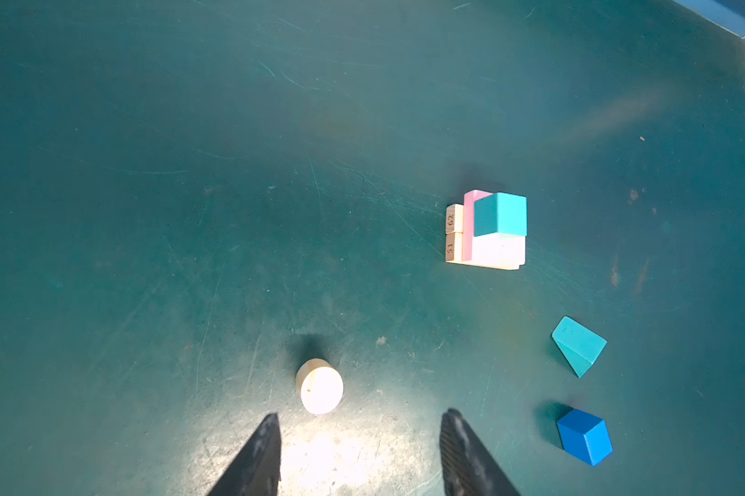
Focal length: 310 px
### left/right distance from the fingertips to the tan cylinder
2.8 cm left.

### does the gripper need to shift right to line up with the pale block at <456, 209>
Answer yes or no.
Yes.

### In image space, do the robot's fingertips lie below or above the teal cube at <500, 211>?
Below.

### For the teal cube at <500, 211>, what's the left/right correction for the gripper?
11.3 cm right.

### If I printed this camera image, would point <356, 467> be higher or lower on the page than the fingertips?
Lower.

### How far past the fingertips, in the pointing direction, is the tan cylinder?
9.2 cm.

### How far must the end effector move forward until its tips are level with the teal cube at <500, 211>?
16.7 cm.

